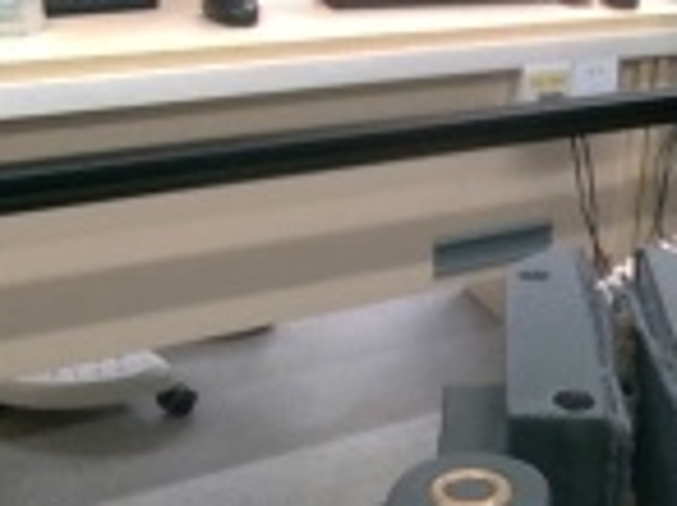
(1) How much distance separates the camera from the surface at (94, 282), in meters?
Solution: 1.378 m
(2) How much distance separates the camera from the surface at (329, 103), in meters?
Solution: 1.364 m
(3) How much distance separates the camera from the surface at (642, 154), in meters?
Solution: 1.602 m
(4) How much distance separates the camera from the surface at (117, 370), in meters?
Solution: 1.816 m
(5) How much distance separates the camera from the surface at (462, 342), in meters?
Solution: 2.062 m
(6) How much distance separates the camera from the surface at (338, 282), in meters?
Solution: 1.515 m
